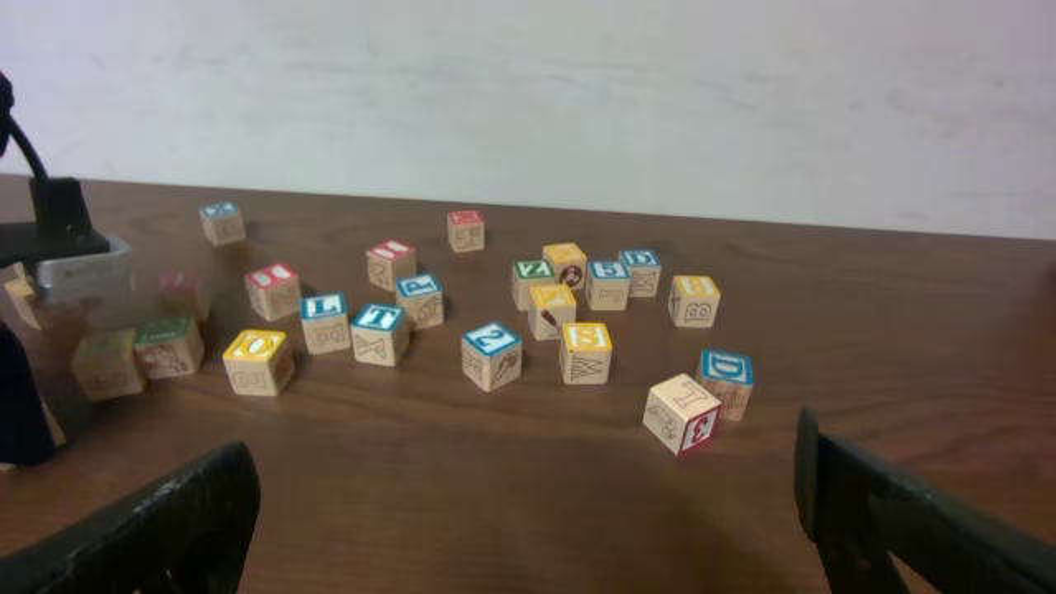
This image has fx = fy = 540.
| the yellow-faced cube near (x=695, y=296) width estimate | 1.4 inches. |
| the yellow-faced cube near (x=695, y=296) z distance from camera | 16.0 inches. |
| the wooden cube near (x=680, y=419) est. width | 1.8 inches. |
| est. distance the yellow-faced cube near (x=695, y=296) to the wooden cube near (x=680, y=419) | 5.2 inches. |
